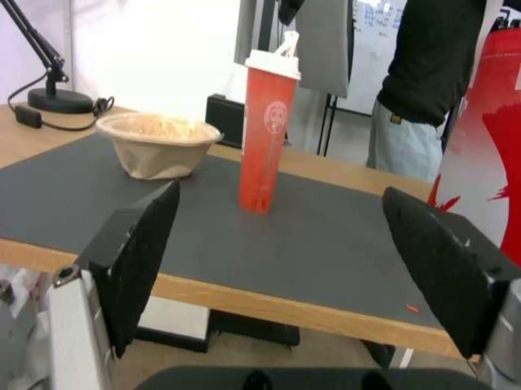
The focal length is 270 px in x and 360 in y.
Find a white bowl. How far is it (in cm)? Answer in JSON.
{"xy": [158, 147], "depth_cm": 42.4}
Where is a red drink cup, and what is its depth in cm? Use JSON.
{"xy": [273, 73], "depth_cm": 37.8}
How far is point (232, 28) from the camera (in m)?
0.855
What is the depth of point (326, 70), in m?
2.011
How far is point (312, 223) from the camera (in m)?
0.466
